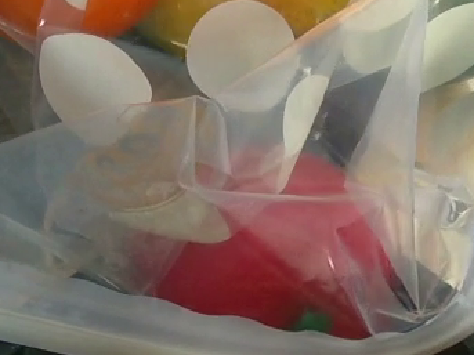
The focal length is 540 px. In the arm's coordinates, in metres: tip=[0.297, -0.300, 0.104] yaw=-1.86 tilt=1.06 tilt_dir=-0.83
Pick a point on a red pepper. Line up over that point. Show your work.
Red pepper: at (285, 274)
Going straight down, the gripper lands at: (107, 243)
Offset right in the picture ≈ -0.028 m, after correcting for the viewing angle (in raw pixels, the point is right of the landing spot)
Offset up in the picture ≈ 0.006 m, after correcting for the viewing angle (in raw pixels, the point is below the landing spot)
Picture right, in the arm's axes = (cos(yaw), sin(yaw)) = (cos(-1.86), sin(-1.86)) = (-0.285, -0.958)
Picture up, in the arm's axes = (-sin(yaw), cos(yaw)) = (0.958, -0.285)
Move = offset right × picture right + offset up × picture up = -0.028 × (-0.285, -0.958) + 0.006 × (0.958, -0.285) = (0.014, 0.025) m
Goal = tip + move = (0.297, -0.300) + (0.014, 0.025) = (0.311, -0.275) m
Length of the move = √(0.014² + 0.025²) = 0.029 m
Lined up to begin with (within 0.02 m)? 0.029 ≥ 0.02, so no
